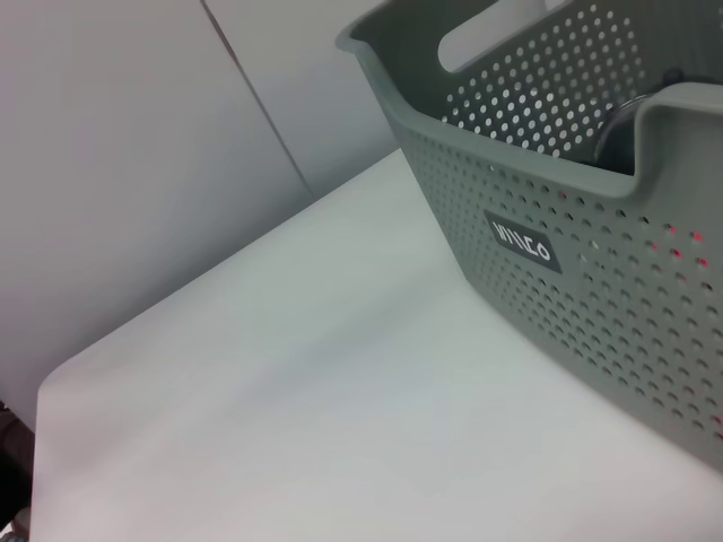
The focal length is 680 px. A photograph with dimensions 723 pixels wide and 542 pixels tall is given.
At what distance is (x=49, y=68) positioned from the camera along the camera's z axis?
0.623 m

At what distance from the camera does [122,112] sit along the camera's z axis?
0.660 metres

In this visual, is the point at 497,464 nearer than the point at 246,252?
Yes

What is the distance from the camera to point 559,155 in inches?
20.37

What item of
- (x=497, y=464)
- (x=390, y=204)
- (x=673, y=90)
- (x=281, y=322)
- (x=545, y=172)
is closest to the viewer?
(x=673, y=90)

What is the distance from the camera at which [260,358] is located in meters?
0.546

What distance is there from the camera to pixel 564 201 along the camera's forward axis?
0.871ft

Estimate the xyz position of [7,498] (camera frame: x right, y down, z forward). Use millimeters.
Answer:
(-381, 237, 728)

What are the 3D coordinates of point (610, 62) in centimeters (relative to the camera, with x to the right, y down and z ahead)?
(17.5, -15.3, 50.0)

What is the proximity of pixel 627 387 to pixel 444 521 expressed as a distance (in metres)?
0.112

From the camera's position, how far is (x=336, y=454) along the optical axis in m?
0.420

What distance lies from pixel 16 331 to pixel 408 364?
1.463ft

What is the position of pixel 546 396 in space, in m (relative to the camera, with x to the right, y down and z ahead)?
(0.099, 0.068, 0.381)

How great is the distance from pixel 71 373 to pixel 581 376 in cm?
51.4

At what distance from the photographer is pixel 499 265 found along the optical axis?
0.373 metres

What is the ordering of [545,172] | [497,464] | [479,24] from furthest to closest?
[479,24]
[497,464]
[545,172]

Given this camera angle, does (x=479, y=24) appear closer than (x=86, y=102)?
No

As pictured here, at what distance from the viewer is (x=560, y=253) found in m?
0.295

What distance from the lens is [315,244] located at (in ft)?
2.171

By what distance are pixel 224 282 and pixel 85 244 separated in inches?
5.64

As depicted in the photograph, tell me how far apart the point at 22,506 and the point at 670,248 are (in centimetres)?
74.9

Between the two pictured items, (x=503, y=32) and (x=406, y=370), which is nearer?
(x=406, y=370)

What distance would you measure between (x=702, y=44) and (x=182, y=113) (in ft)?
1.519
